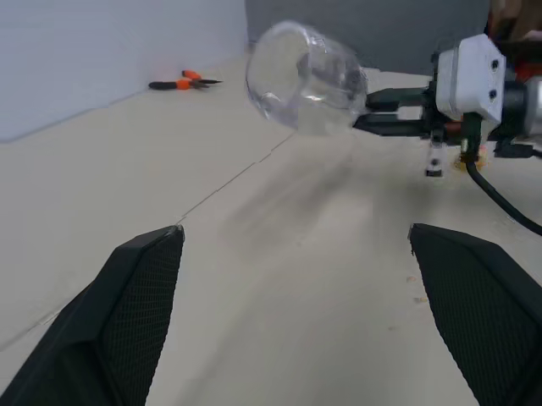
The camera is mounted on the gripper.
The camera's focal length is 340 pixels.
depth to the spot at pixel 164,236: 8.9 cm
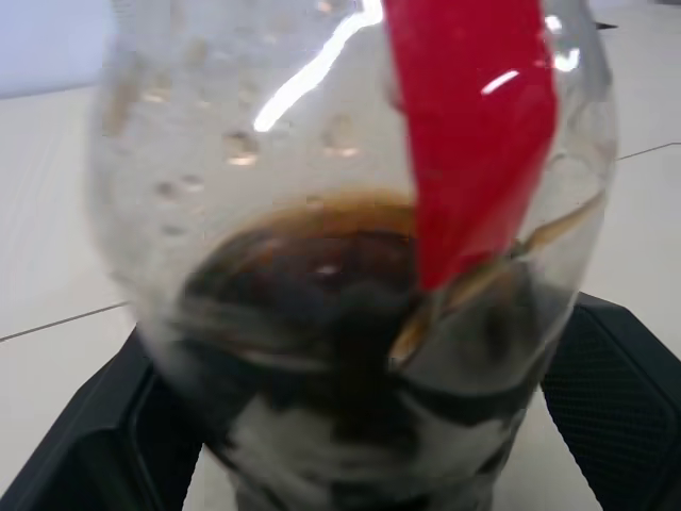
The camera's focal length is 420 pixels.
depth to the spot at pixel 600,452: 6.9 cm
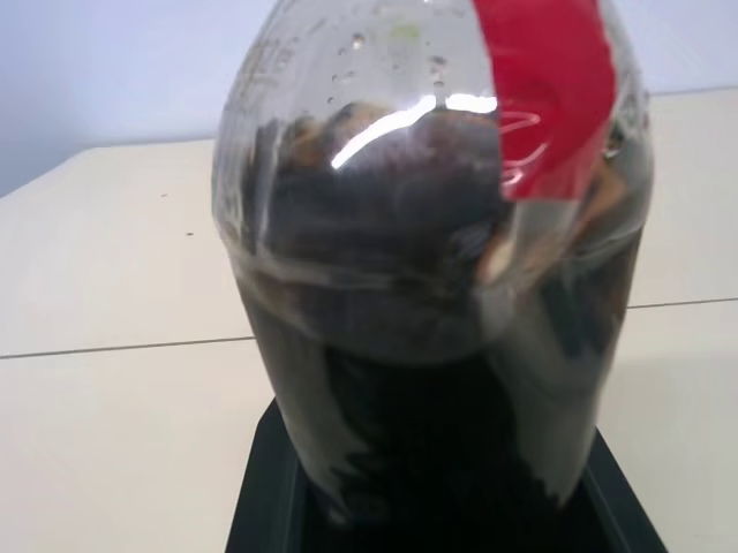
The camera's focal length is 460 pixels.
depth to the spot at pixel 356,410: 6.2 cm
